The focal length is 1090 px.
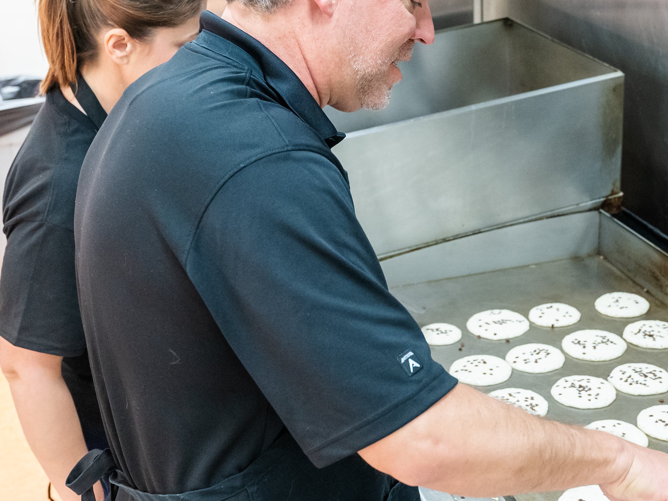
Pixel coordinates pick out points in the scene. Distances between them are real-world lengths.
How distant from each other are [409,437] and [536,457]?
17 centimetres

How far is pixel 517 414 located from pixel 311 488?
0.28 meters

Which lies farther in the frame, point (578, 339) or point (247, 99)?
point (578, 339)

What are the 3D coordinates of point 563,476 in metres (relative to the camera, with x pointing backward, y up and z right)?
(-1.22, -0.25, 0.26)

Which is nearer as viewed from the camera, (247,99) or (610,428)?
(247,99)

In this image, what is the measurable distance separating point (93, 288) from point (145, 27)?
63 centimetres

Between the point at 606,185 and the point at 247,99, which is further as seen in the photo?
the point at 606,185

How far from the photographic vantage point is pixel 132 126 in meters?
1.17

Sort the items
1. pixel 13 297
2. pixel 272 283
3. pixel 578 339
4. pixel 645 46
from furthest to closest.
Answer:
pixel 645 46
pixel 578 339
pixel 13 297
pixel 272 283

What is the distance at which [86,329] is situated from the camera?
4.42 ft

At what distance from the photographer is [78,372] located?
183cm

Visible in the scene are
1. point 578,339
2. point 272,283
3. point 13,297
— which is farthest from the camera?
point 578,339

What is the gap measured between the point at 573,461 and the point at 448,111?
1.36 metres

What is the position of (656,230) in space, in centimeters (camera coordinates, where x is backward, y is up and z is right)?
(-275, 5, 83)

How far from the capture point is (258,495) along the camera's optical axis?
1.27 m

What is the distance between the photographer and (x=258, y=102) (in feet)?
3.74

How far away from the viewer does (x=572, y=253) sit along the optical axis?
261cm

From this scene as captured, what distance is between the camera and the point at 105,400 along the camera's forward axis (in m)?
1.39

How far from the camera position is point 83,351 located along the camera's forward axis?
1.75 meters

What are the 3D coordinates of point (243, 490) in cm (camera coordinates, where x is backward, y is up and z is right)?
(-126, -27, -10)

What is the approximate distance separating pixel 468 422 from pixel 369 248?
20 centimetres

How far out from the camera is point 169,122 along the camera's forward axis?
1128 mm

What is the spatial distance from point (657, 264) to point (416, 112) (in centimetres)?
104
